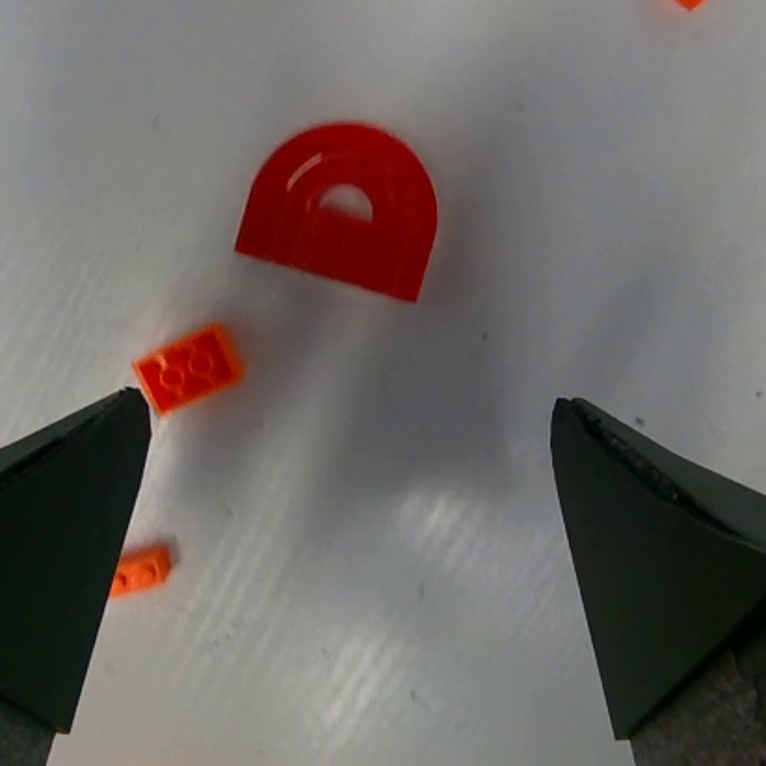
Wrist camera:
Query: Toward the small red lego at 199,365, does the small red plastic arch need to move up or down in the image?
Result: Down.
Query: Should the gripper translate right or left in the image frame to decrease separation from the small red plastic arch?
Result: Left.
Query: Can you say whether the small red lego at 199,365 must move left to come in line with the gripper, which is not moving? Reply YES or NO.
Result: NO.
